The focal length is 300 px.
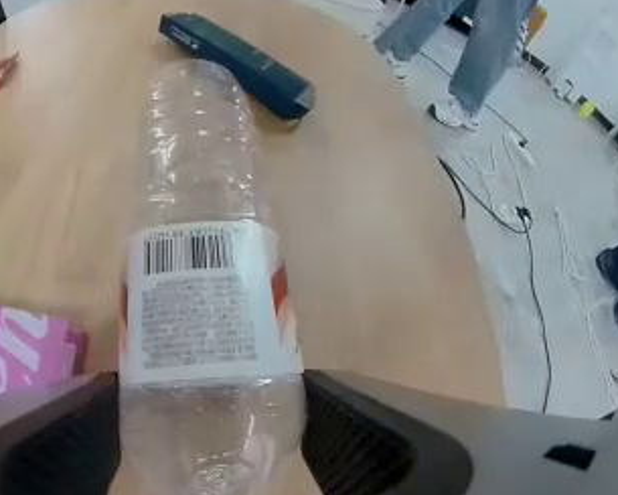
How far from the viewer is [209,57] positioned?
0.229 meters

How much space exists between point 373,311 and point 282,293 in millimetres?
101

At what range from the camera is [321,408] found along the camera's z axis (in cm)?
8.3

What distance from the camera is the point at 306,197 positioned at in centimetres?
20.6

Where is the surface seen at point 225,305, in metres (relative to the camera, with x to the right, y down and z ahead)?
(-0.023, 0.017, 0.085)

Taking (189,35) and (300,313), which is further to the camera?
(189,35)

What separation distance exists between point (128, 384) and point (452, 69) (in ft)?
6.834

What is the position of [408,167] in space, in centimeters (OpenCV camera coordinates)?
(8.5, -6.6, 26.1)

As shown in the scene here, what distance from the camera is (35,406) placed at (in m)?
0.047

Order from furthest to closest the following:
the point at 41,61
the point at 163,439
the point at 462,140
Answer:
the point at 462,140 > the point at 41,61 > the point at 163,439

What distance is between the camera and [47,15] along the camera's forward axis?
21.9cm

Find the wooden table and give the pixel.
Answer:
(385, 232)

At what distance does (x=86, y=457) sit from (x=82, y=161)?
7.01 inches

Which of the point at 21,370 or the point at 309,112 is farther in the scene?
the point at 309,112

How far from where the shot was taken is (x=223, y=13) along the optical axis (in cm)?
30.9

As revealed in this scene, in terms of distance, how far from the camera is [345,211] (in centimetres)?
21.2

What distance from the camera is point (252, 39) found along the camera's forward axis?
0.291 metres

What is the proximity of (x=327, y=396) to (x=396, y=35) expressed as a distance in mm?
1544
